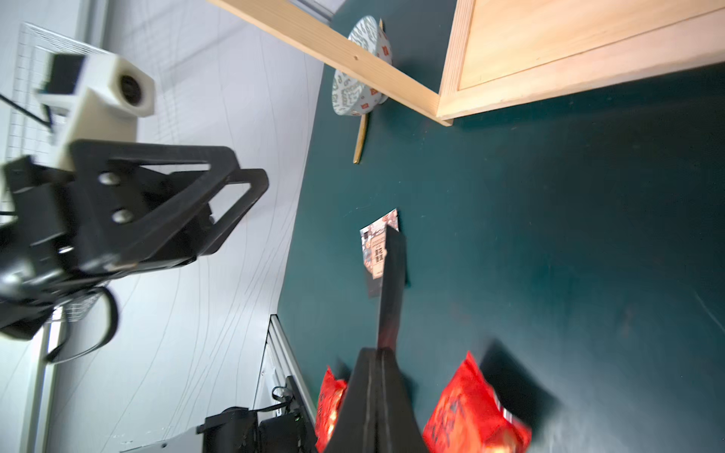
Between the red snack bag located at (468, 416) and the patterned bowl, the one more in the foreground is the red snack bag.
